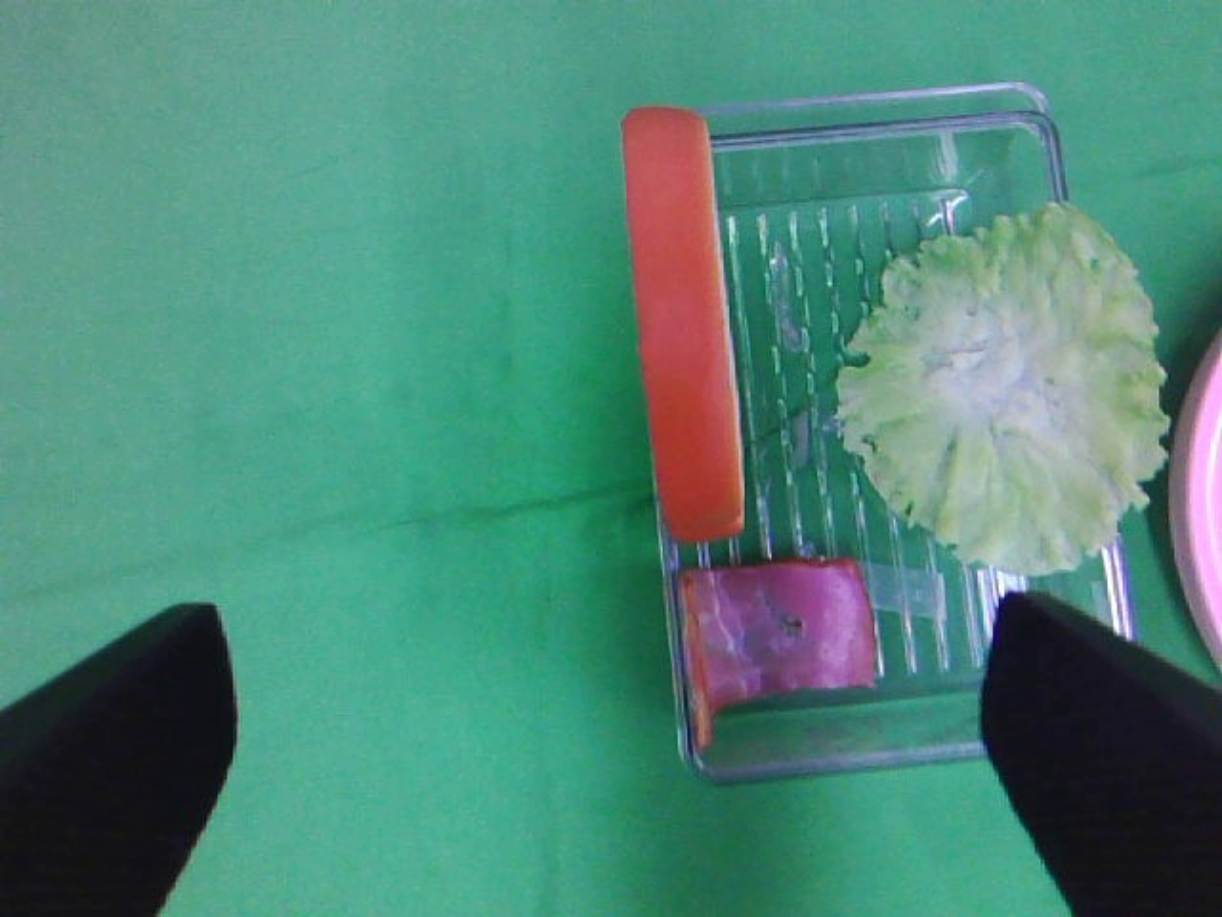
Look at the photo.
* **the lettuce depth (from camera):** 0.31 m
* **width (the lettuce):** 0.10 m
